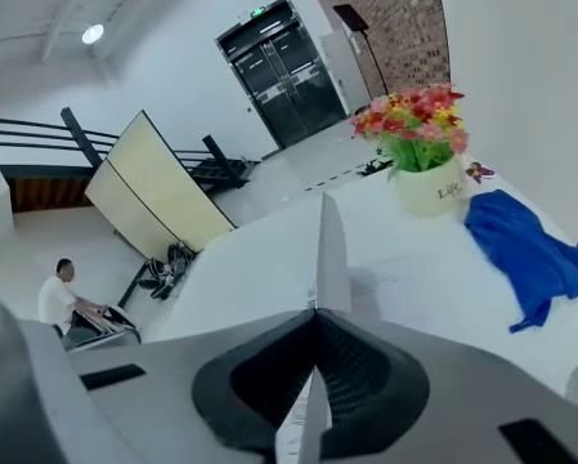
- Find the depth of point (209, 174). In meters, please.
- 4.408 m
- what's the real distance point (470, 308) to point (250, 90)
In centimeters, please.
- 544.7 cm
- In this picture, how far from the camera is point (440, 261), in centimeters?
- 20.1 cm
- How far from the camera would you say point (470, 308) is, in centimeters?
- 14.6 cm
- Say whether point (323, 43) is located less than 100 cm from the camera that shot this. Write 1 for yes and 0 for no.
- 0
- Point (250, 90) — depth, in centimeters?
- 410.7 cm
